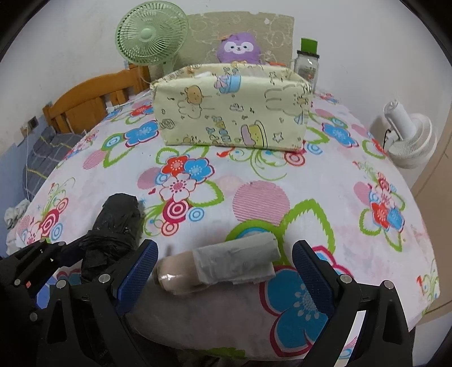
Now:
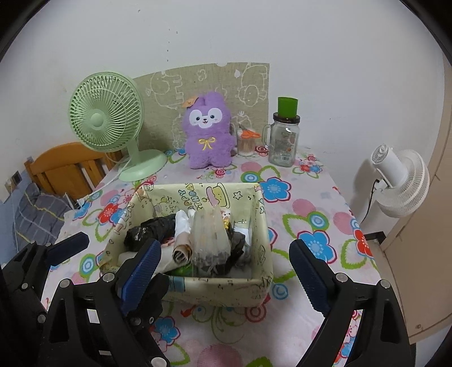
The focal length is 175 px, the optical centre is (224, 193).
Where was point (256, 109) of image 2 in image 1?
[281, 51]
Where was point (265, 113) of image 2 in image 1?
[289, 55]
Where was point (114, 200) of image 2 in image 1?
[148, 103]
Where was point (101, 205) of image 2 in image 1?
[133, 108]
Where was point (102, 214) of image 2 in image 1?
[135, 111]
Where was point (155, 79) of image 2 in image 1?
[194, 19]
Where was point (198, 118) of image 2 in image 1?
[232, 47]
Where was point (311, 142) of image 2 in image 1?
[328, 87]
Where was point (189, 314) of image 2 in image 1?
[226, 155]
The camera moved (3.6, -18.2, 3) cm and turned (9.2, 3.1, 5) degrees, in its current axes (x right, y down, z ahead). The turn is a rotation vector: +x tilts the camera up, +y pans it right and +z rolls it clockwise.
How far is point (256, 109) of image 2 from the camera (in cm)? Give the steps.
Same point in image 1: (281, 51)
Lens distortion: too large to triangulate
Estimated depth: about 49.6 cm
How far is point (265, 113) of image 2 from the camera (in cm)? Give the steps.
Same point in image 1: (289, 55)
Lens distortion: too large to triangulate
Estimated depth: about 50.2 cm
